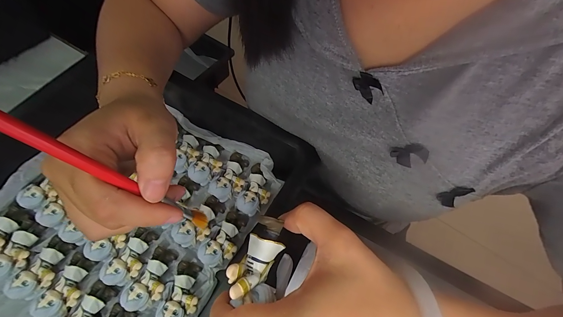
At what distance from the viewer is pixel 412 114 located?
0.583 ft

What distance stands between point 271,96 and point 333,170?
97 mm

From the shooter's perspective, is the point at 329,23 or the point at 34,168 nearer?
the point at 329,23

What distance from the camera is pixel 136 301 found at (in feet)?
0.863

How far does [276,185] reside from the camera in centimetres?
34.6

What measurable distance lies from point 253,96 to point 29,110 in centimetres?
23.5

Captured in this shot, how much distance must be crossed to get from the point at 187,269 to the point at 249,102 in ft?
0.653

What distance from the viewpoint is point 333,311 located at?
0.407 ft

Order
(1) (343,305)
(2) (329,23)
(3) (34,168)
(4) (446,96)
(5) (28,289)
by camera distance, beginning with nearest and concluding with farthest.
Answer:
(1) (343,305) < (4) (446,96) < (2) (329,23) < (5) (28,289) < (3) (34,168)

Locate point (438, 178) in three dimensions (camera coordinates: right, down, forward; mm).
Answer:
(115, 15, 192)

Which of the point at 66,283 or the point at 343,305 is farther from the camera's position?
the point at 66,283

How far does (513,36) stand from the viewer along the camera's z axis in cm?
12.9

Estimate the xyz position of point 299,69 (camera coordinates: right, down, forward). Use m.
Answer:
(0.016, -0.081, 0.238)

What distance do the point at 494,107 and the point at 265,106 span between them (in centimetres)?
19.2

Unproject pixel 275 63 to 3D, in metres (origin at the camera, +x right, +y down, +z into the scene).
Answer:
(-0.005, -0.090, 0.249)

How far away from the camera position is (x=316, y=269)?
0.144m

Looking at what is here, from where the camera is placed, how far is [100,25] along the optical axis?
265mm

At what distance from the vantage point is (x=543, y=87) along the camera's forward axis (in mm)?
137

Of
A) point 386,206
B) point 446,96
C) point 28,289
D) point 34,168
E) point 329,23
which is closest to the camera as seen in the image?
point 446,96

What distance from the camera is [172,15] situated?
0.937 feet

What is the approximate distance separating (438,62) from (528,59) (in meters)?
0.042

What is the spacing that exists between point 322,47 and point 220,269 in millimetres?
256

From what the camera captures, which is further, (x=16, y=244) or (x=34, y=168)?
(x=34, y=168)
